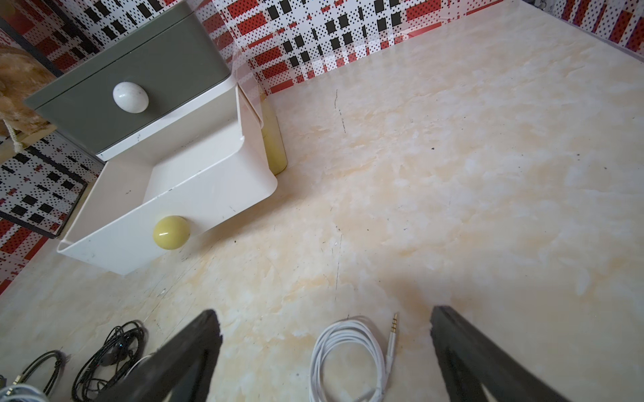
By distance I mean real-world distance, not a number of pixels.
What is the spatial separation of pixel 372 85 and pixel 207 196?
35.8 centimetres

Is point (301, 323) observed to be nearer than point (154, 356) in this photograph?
No

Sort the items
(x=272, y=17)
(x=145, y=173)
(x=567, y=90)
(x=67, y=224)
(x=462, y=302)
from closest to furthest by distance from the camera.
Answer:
(x=462, y=302)
(x=567, y=90)
(x=145, y=173)
(x=272, y=17)
(x=67, y=224)

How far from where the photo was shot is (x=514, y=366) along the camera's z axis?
0.066m

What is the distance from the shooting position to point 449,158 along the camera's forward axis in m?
0.272

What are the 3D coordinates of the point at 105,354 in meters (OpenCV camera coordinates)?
(-0.271, 0.181, 0.278)

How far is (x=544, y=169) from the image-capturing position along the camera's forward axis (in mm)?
224

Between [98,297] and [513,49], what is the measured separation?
741 millimetres

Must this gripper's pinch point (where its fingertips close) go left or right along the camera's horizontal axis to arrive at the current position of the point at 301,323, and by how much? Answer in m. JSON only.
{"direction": "left", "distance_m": 0.023}

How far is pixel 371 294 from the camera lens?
21.3 cm

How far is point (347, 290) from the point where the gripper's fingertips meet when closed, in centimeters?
13.4

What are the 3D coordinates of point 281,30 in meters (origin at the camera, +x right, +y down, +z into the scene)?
(-0.099, -0.358, 0.519)

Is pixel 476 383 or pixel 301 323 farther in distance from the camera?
pixel 301 323

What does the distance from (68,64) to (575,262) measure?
1.002 meters

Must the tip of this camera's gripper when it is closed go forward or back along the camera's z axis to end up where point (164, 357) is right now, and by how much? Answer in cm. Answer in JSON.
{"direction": "back", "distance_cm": 2.5}

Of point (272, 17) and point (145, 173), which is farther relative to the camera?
point (272, 17)

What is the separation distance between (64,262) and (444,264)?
682mm

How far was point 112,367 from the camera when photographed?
265 mm

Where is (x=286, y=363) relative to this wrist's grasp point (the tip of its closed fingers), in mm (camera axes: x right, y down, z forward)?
(-35, 90, 109)

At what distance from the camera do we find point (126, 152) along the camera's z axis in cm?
32.0

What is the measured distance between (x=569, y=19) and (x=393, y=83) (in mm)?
336

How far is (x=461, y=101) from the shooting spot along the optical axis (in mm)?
323

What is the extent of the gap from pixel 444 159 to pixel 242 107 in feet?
0.800

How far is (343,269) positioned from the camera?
0.237m

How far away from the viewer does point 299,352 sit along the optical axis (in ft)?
0.674

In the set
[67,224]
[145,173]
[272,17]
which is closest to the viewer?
[145,173]

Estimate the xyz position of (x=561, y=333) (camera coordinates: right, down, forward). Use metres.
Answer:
(0.163, 0.088, 0.155)
